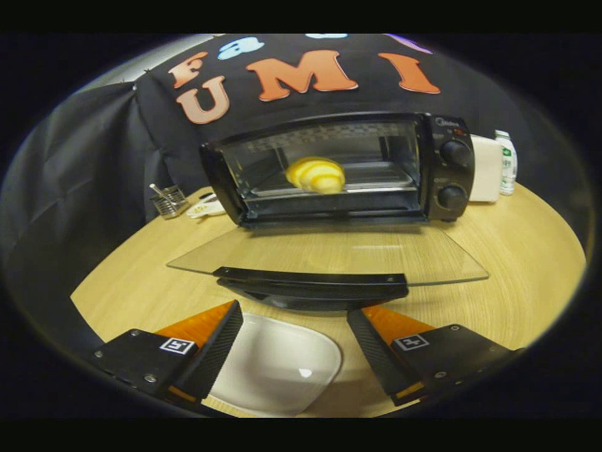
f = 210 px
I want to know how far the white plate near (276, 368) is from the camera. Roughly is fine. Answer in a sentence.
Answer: The white plate near (276, 368) lies at roughly 139 mm from the camera.
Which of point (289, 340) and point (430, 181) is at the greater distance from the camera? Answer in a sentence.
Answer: Measured from the camera, the farther of point (289, 340) and point (430, 181) is point (430, 181).
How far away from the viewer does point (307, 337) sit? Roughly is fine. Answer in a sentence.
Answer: From the viewpoint of this photo, point (307, 337) is 161 mm away.
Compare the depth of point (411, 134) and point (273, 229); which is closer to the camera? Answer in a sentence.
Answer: Of point (411, 134) and point (273, 229), nearest the camera position is point (411, 134).
